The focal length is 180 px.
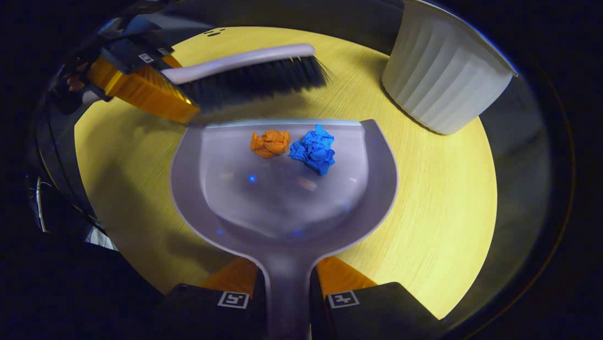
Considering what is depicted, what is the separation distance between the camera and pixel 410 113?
0.717 ft

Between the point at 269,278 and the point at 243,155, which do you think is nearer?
the point at 269,278

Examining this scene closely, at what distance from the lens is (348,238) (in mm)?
123

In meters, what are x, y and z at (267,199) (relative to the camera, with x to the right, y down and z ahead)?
(-0.030, 0.029, 0.159)

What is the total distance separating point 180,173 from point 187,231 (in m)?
0.067

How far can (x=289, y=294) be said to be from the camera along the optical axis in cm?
8.4

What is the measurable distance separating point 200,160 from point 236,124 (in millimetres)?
57

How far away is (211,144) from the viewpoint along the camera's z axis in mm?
173

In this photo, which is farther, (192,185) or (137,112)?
(137,112)

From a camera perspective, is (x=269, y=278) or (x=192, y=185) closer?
(x=269, y=278)

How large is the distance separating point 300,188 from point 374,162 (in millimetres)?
78

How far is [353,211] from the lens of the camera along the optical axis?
0.514 ft

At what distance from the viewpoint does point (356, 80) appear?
259 millimetres

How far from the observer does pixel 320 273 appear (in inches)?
3.72

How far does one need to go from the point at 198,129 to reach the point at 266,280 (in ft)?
0.573

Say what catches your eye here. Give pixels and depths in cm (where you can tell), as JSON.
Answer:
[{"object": "blue paper ball", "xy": [314, 149], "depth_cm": 17.0}, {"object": "bin", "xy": [442, 75]}, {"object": "lilac dustpan", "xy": [286, 190], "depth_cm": 16.3}, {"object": "broom", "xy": [246, 75]}, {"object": "orange paper ball", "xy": [270, 143], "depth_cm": 16.6}]

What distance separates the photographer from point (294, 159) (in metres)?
0.173

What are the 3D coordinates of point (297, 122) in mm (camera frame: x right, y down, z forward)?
(-3, -54, 177)
